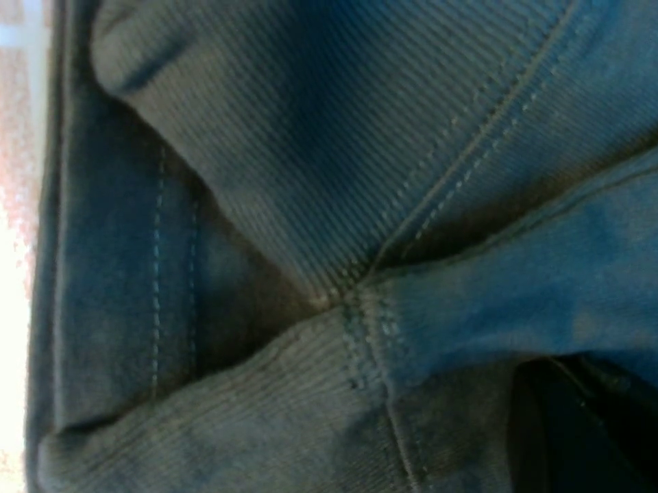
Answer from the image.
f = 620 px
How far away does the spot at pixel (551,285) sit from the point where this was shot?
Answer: 9.9 cm
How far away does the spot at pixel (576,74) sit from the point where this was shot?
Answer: 9.1 cm
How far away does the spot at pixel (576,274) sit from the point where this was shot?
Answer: 9.9 cm
